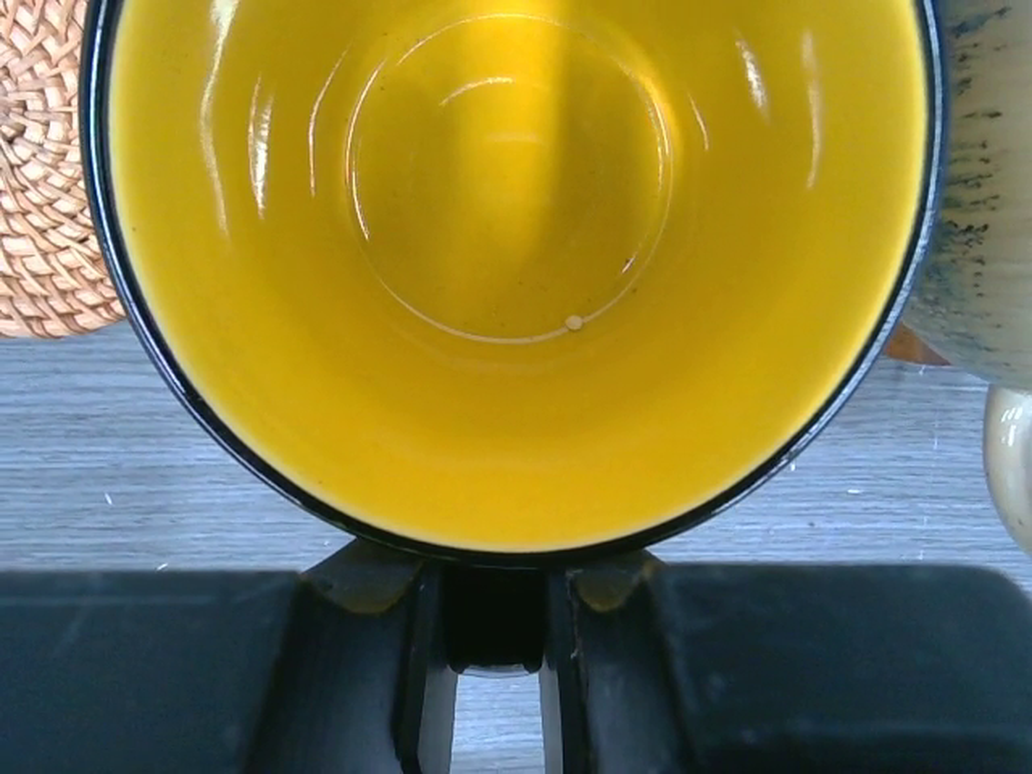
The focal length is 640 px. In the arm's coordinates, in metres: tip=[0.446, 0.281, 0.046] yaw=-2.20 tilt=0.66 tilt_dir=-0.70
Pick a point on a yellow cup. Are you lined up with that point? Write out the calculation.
Yellow cup: at (508, 242)
Going straight down, the gripper lands at: (498, 470)
Error right in the image ≈ 0.002 m
Error up in the image ≈ 0.052 m
Image right, in the arm's axes = (cos(yaw), sin(yaw)) = (cos(-2.20), sin(-2.20)) = (-0.589, -0.808)
Image up, in the arm's axes = (-sin(yaw), cos(yaw)) = (0.808, -0.589)
Move = error right * image right + error up * image up = 0.002 * (-0.589, -0.808) + 0.052 * (0.808, -0.589) = (0.041, -0.032) m
Goal = tip + move = (0.446, 0.281) + (0.041, -0.032) = (0.487, 0.249) m
Distance to move = sqrt(0.041^2 + (-0.032)^2) = 0.052 m
Lined up (within 0.02 m)? 0.052 >= 0.02, so no
